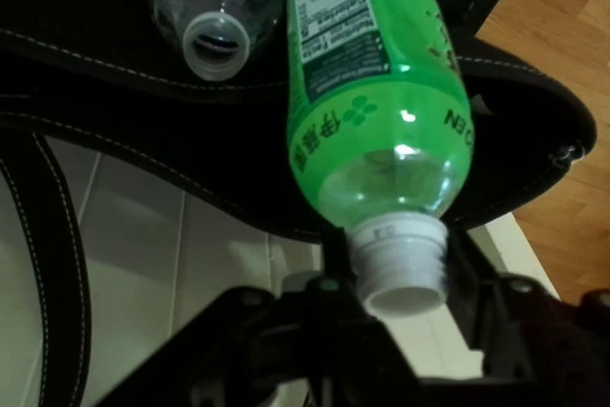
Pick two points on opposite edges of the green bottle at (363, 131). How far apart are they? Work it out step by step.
Physical size: about 6.0 cm
Edge pixels: (287, 135), (473, 127)
Size in pixels = sqrt((473 - 287)^2 + (135 - 127)^2) = 186 px
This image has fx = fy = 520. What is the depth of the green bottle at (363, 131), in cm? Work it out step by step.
Distance from the camera = focal length * physical size / size in pixels = 520 * 6.0 / 186 = 16.8 cm
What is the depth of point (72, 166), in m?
0.461
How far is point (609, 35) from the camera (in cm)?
108.7
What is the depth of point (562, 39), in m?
1.084
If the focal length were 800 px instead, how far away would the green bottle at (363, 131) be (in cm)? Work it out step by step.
Distance from the camera = focal length * physical size / size in pixels = 800 * 6.0 / 186 = 25.8 cm
